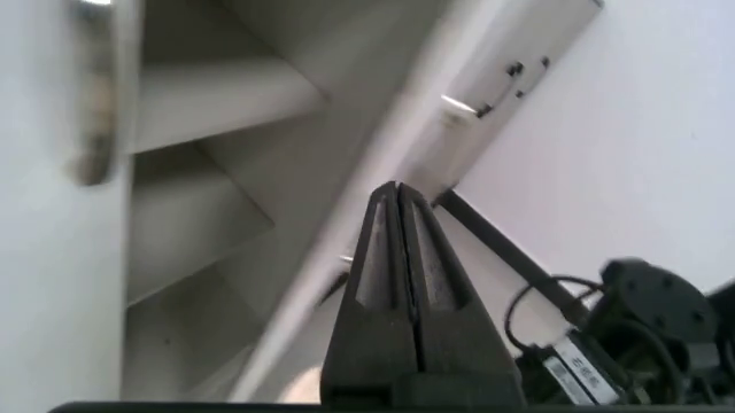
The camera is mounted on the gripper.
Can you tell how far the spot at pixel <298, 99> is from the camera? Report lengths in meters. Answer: approximately 0.278 meters
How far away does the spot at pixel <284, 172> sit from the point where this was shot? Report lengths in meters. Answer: approximately 0.306 meters
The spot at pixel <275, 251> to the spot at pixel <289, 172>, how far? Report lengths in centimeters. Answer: approximately 8.4 centimeters
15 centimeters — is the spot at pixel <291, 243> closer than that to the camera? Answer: nope
